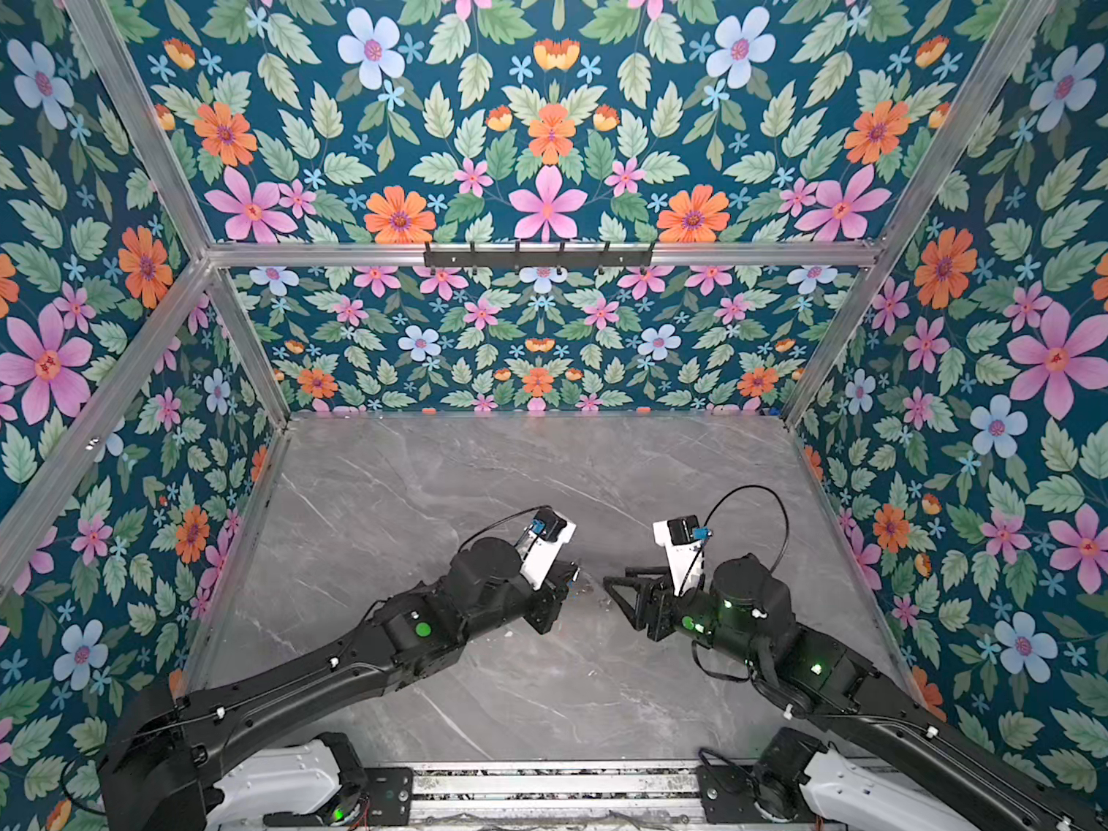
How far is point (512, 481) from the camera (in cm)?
111.2
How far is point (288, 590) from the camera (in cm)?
96.6
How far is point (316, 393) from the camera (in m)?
1.230
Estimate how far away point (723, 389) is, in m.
1.226
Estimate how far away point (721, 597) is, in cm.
55.3
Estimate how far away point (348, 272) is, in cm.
99.2
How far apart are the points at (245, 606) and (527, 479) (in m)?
0.576
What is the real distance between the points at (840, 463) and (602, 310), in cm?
58.5
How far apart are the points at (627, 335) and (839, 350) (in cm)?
43.2
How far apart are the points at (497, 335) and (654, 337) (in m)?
0.326
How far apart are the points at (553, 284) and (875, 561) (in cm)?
79.8
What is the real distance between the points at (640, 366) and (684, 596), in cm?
65.3
